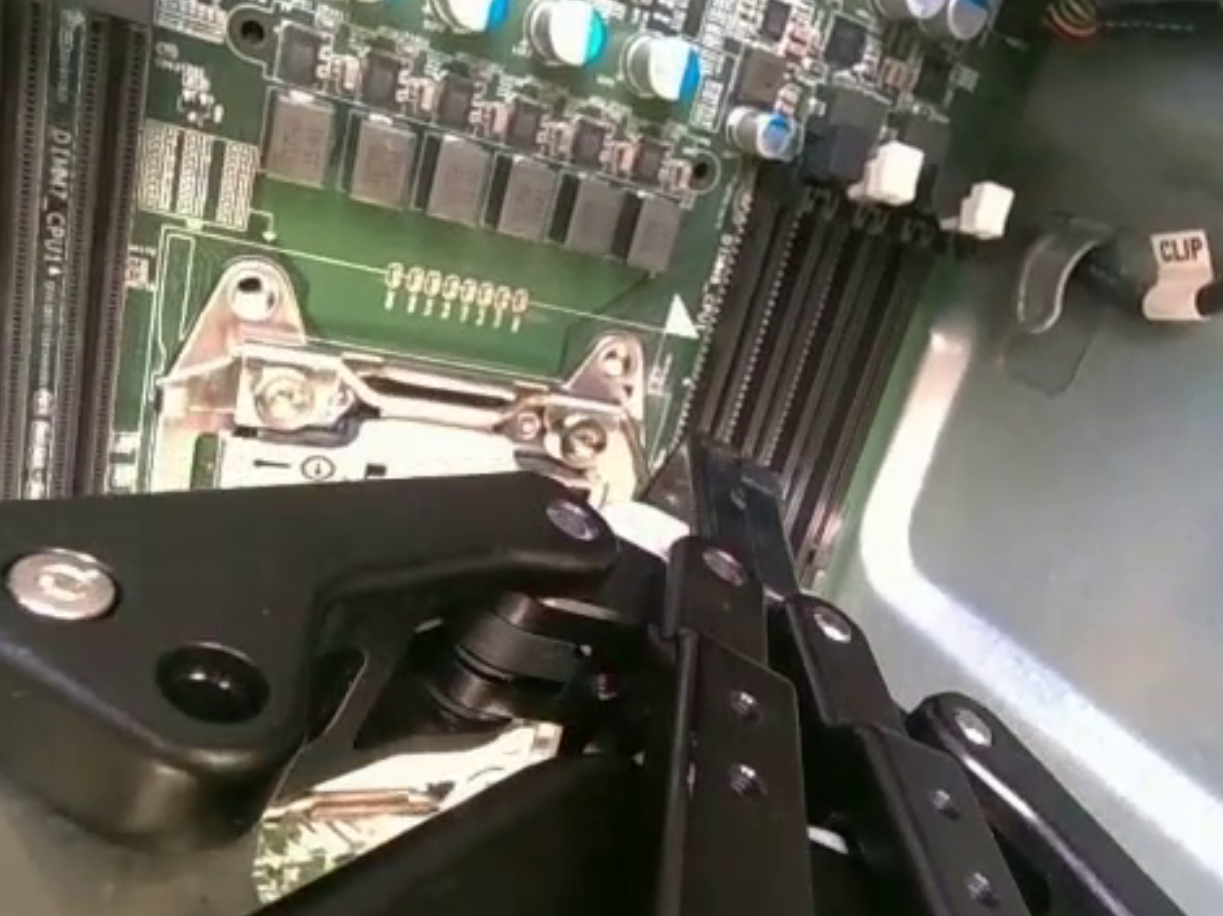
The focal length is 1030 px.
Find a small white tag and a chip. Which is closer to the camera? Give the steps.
Small white tag: pixel (1180, 253), depth: about 15.4 cm
Chip: pixel (300, 126), depth: about 12.7 cm
Depths: 12.7 < 15.4
Answer: chip
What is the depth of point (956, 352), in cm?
19.7
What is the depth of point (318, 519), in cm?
8.6
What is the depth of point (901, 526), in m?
0.206
